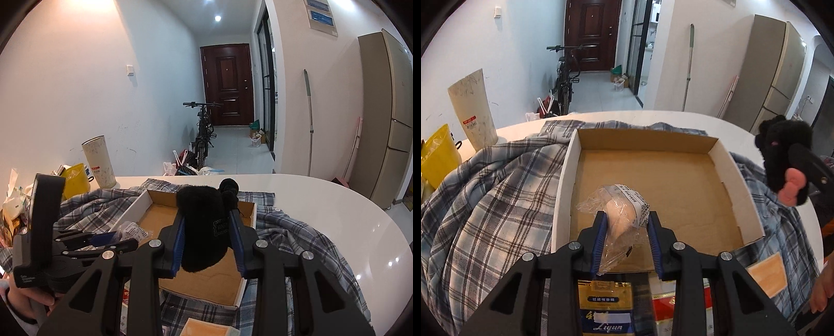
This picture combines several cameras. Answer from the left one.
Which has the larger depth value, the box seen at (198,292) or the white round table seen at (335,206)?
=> The white round table
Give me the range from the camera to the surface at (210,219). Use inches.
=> 4.2 in
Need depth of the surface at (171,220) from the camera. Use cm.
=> 30.9 cm
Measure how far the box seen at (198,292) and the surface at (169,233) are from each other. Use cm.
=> 16.3 cm
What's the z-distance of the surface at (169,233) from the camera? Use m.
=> 0.088 m
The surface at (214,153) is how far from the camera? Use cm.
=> 252.8 cm
